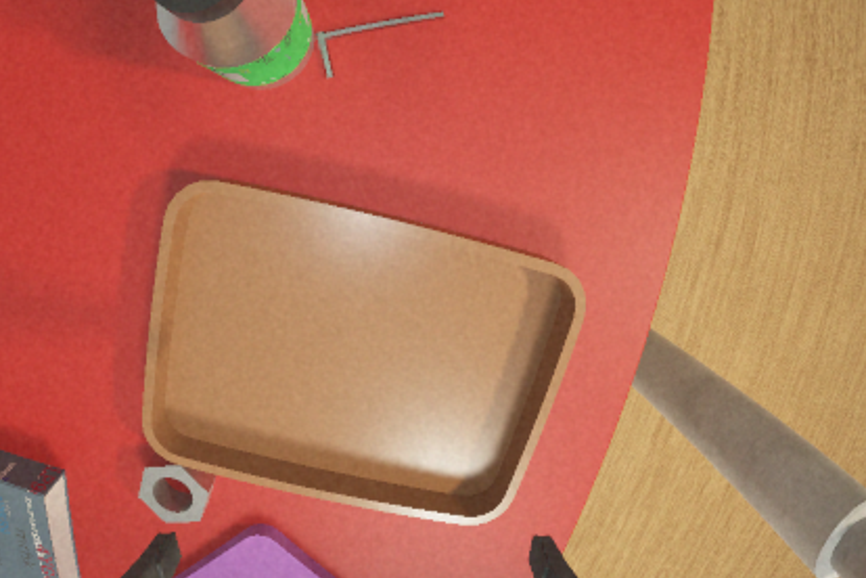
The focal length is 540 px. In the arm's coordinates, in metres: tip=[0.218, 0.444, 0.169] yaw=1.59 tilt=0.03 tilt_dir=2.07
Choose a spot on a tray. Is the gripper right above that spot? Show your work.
Tray: pixel (352, 352)
Spot straight below the gripper: (358, 369)
Gap right in the picture ≈ -0.003 m
Gap up in the picture ≈ 0.009 m
Picture right, in the arm's axes = (cos(yaw), sin(yaw)) = (cos(1.59), sin(1.59)) = (-0.019, 1.000)
Picture up, in the arm's axes = (-sin(yaw), cos(yaw)) = (-1.000, -0.019)
Move = gap right × picture right + gap up × picture up = -0.003 × (-0.019, 1.000) + 0.009 × (-1.000, -0.019) = (-0.009, -0.003) m
New position = tip + move = (0.218, 0.444) + (-0.009, -0.003) = (0.209, 0.441) m
Length of the move = √((-0.009)² + (-0.003)²) = 0.009 m
Lined up (within 0.02 m)? 0.009 < 0.02, so yes
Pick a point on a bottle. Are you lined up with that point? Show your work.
Bottle: pixel (231, 5)
Spot straight below the gripper: (358, 369)
Gap right in the picture ≈ -0.031 m
Gap up in the picture ≈ 0.153 m
Picture right, in the arm's axes = (cos(yaw), sin(yaw)) = (cos(1.59), sin(1.59)) = (-0.019, 1.000)
Picture up, in the arm's axes = (-sin(yaw), cos(yaw)) = (-1.000, -0.019)
Move = gap right × picture right + gap up × picture up = -0.031 × (-0.019, 1.000) + 0.153 × (-1.000, -0.019) = (-0.152, -0.034) m
New position = tip + move = (0.218, 0.444) + (-0.152, -0.034) = (0.066, 0.410) m
Length of the move = √((-0.152)² + (-0.034)²) = 0.156 m
Lined up (within 0.02 m)? 0.156 ≥ 0.02, so no
